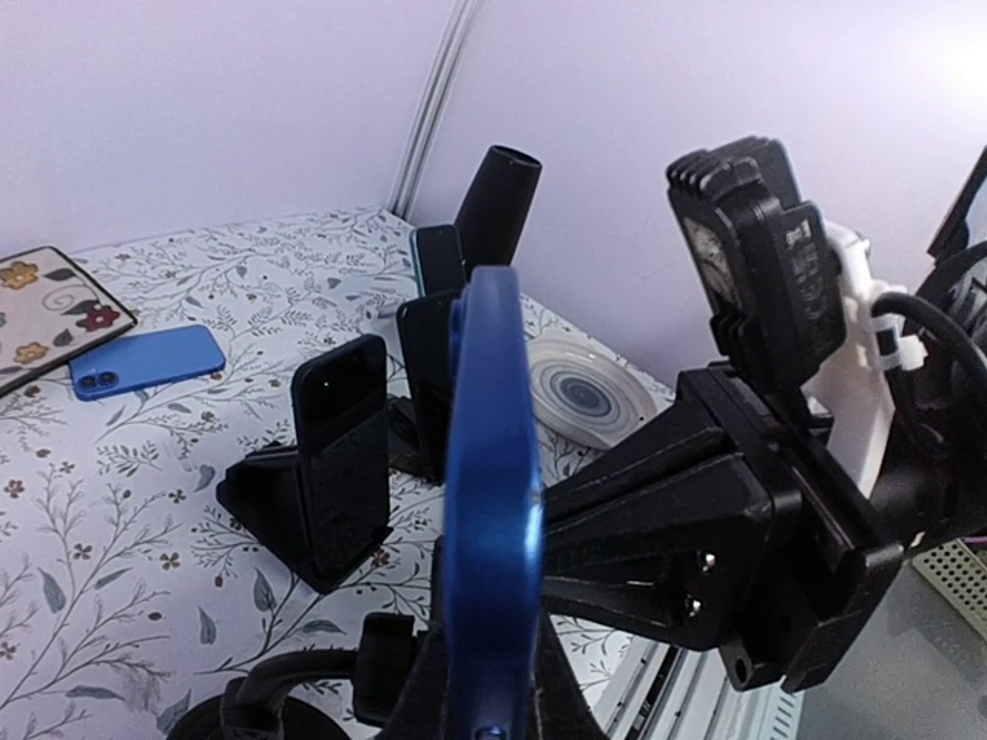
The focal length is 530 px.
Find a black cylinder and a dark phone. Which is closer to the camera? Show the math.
Black cylinder: at (491, 216), depth ~ 63.0 cm
Dark phone: at (437, 255), depth ~ 51.3 cm
Depths: 51.3 < 63.0
Answer: dark phone
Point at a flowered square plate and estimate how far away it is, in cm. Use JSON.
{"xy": [56, 312], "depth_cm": 39.5}
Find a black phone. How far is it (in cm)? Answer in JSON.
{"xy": [341, 386], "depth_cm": 27.5}
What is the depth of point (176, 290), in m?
0.510
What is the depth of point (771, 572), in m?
0.121
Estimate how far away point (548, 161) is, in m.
0.784
